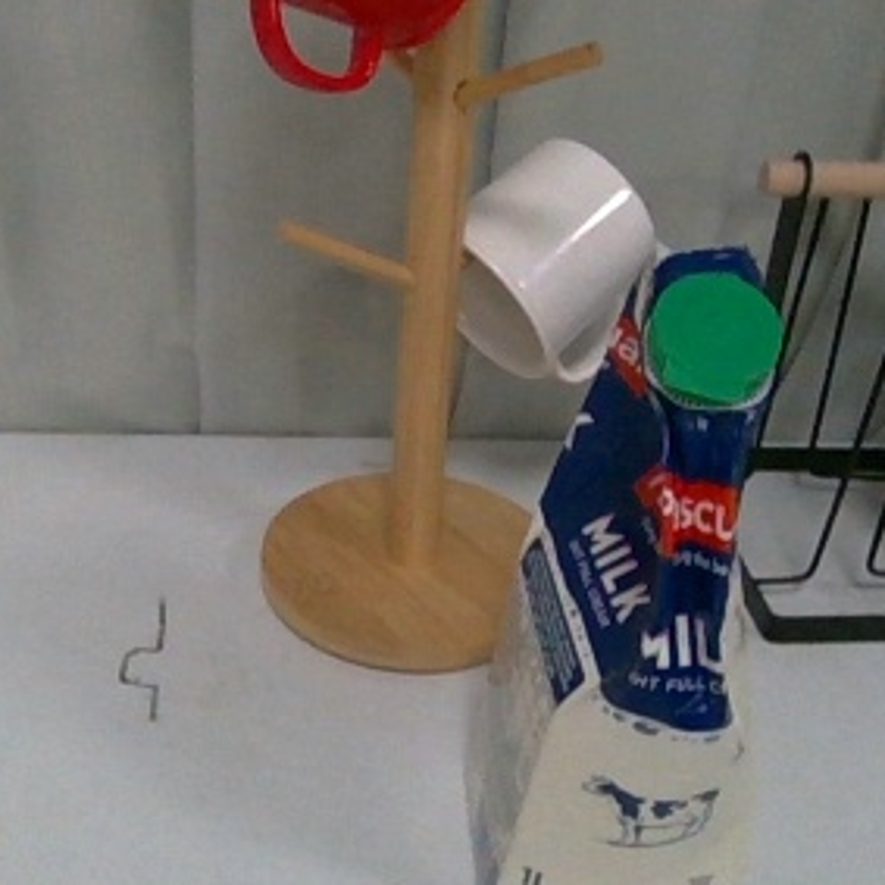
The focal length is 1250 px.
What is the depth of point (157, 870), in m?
0.402
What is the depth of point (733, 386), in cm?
28.4
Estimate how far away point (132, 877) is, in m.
0.399
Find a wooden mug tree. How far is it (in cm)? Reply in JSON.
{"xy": [386, 564], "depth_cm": 51.8}
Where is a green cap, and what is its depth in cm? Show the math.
Pixel: (714, 323)
Edges: (648, 339), (780, 339)
Size in the image = 780 - 648 = 132 px
Actual size: about 3.0 cm
Distance = focal length * actual size / size in the image = 1250 * 3.0 / 132 = 28.4 cm
